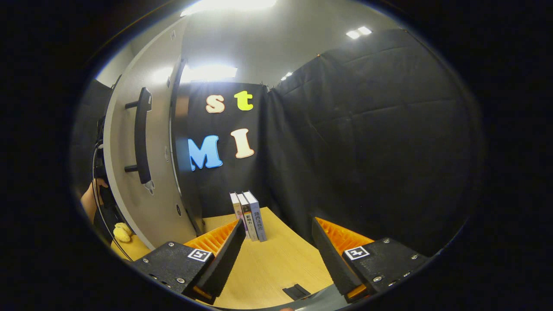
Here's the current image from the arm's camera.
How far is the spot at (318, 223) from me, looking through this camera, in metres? roughly 0.128 m
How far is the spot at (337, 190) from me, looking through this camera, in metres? roughly 0.714 m
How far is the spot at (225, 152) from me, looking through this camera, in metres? roughly 1.035 m
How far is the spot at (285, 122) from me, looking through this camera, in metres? roughly 1.054 m
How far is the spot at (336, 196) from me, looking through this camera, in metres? roughly 0.716 m
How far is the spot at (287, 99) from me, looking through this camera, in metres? roughly 1.036 m
